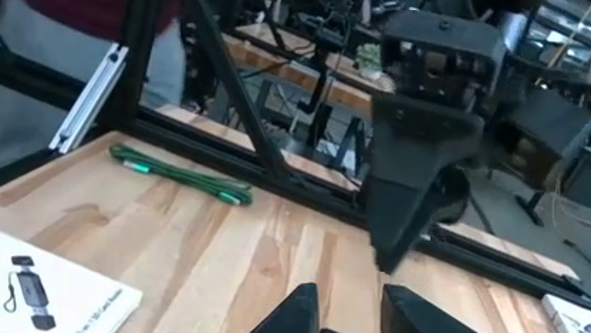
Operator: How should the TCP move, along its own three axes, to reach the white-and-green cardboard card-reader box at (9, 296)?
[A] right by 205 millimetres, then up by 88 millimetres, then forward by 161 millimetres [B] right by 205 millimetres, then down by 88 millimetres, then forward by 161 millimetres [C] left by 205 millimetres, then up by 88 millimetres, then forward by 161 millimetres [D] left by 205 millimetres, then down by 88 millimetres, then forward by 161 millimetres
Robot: [D] left by 205 millimetres, then down by 88 millimetres, then forward by 161 millimetres
